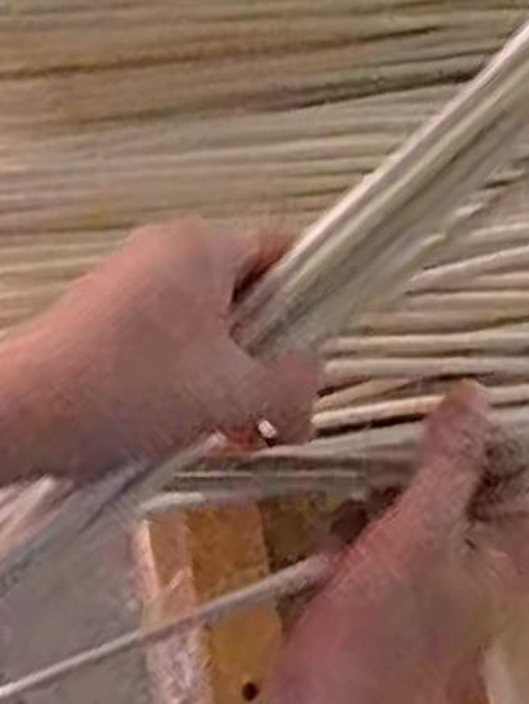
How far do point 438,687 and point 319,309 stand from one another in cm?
13.3

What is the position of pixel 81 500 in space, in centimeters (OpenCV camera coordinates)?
(-6.5, 5.2, 44.2)

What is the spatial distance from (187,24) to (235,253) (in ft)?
0.696

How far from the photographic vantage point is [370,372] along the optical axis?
1.810 ft

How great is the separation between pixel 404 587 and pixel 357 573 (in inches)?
0.65

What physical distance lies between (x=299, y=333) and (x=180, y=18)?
224 millimetres

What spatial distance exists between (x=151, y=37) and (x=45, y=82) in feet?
0.191

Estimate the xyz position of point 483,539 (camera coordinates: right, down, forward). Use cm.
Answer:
(7.5, 6.3, 40.9)

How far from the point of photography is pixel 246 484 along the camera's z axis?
473 mm

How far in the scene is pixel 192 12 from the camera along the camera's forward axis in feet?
1.892

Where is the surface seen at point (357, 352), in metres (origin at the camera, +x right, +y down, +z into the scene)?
(0.043, 0.000, 0.551)

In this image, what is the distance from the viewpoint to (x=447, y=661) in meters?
0.405

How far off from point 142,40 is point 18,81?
66 mm

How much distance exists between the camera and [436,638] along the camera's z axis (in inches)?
15.90

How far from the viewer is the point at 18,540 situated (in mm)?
444

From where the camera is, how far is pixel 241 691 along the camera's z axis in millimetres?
548

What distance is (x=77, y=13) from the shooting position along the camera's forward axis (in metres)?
0.568

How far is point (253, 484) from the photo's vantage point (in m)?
0.473
